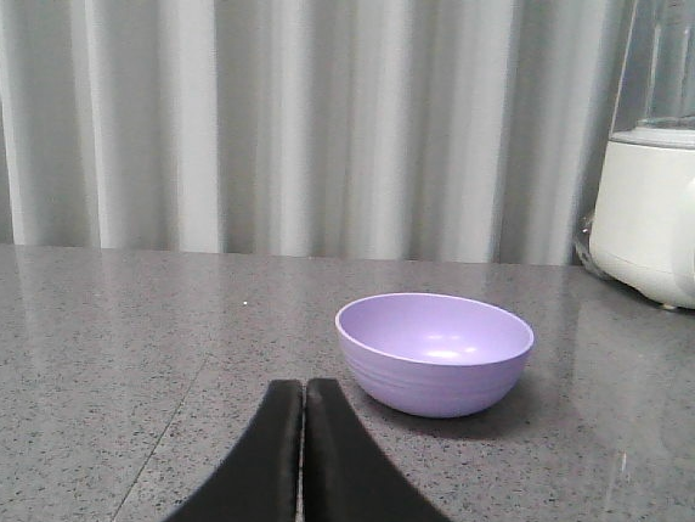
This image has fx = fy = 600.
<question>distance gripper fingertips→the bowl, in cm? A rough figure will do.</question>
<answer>~36 cm</answer>
